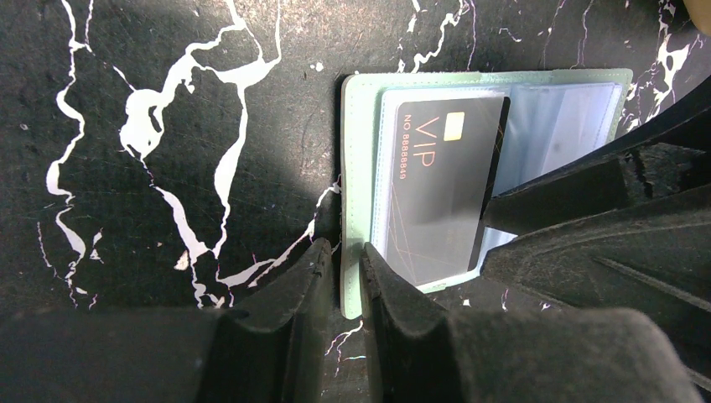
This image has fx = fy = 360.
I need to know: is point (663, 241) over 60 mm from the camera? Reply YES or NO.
YES
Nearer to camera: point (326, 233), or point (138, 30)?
point (138, 30)
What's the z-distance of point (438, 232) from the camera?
162 mm
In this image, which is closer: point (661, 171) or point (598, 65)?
point (661, 171)
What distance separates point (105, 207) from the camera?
112 mm
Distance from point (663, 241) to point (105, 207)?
168 mm
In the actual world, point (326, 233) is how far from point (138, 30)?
92 mm
